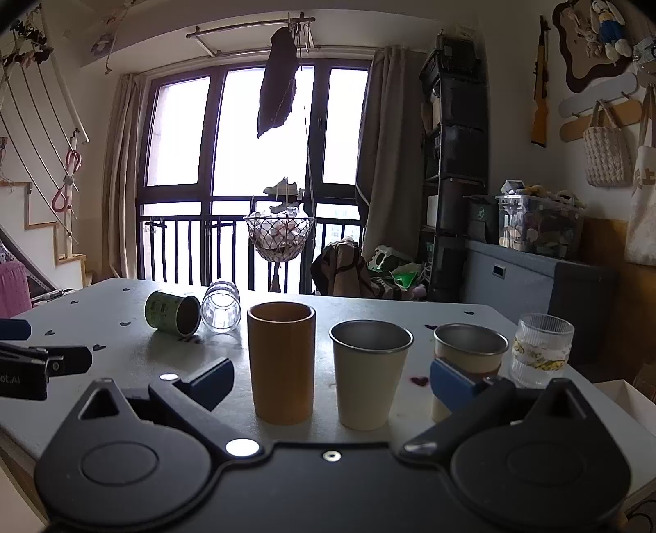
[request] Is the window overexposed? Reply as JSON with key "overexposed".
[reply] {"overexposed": true}
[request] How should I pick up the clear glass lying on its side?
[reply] Grip it gently around its sides, as it could roll or break.
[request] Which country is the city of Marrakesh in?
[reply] Morocco
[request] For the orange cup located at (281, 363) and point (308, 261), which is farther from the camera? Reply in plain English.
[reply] The more distant is point (308, 261).
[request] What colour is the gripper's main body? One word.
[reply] Black
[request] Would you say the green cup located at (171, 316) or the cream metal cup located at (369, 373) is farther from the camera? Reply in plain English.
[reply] the green cup
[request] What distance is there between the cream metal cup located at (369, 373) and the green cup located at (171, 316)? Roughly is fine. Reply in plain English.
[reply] 35 cm
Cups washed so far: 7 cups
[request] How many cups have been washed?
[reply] 7 cups
